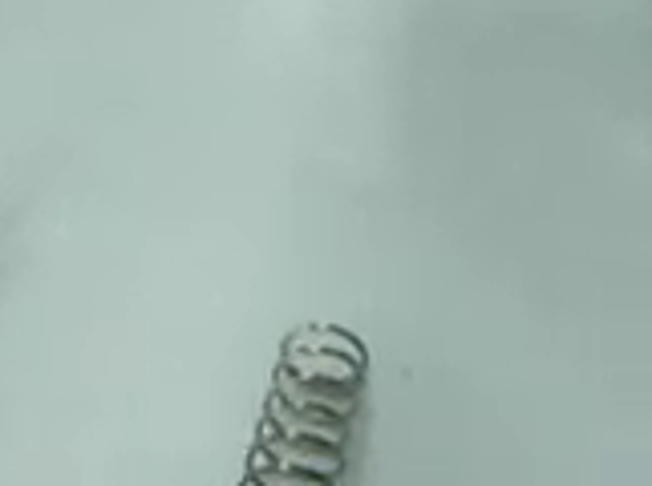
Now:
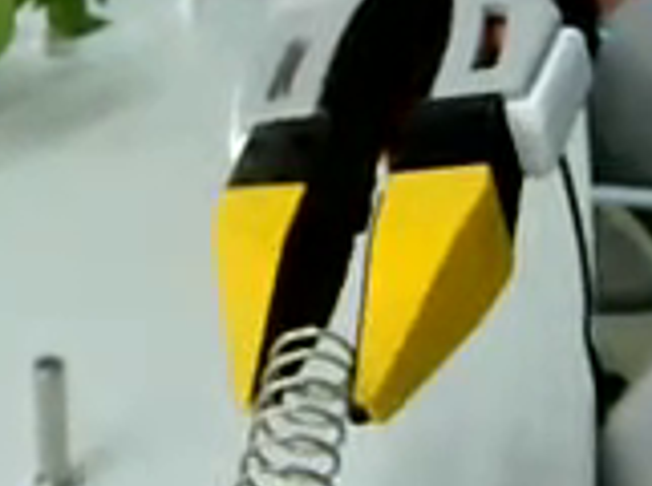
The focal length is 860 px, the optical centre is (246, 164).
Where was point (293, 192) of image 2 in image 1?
moved
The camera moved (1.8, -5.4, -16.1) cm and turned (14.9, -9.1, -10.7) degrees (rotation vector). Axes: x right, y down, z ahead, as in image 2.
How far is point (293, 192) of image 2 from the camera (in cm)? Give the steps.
Same point in image 1: it moved, so can't triangulate
Depth by eye ≈ 17.3 cm
